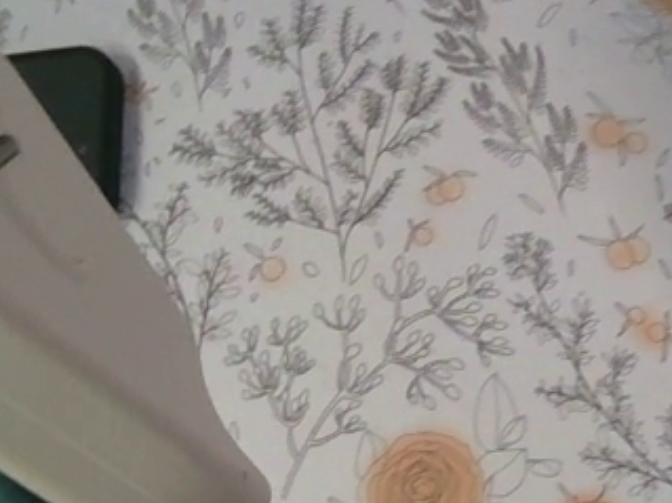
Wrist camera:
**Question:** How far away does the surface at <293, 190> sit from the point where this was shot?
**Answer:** Approx. 34.3 centimeters

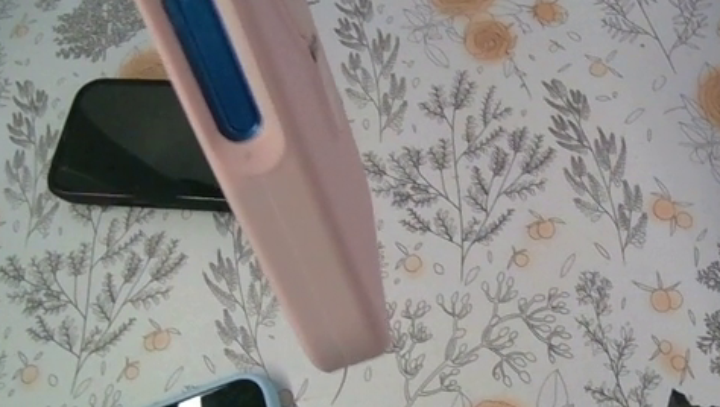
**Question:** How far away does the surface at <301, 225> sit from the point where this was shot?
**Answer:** Approx. 8.6 centimeters

